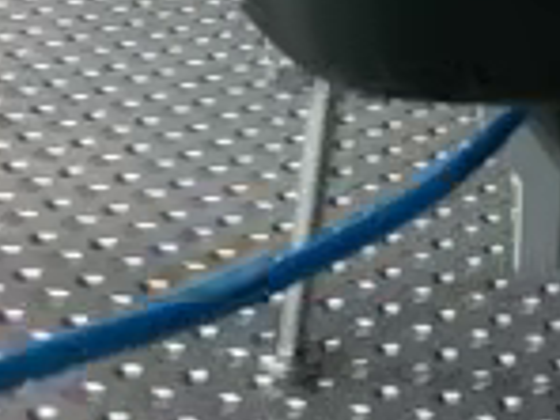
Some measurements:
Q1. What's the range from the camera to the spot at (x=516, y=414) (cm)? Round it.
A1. Depth: 36 cm.

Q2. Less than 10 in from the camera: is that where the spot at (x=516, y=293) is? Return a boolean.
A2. false

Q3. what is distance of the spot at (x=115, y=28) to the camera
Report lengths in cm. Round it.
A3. It's 54 cm away.

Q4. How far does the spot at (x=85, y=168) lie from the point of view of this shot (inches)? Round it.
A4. Looks like 18 in.

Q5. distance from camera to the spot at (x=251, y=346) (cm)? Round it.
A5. The depth is 38 cm.

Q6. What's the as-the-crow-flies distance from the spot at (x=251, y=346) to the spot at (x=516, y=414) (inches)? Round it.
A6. Somewhere around 3 in.

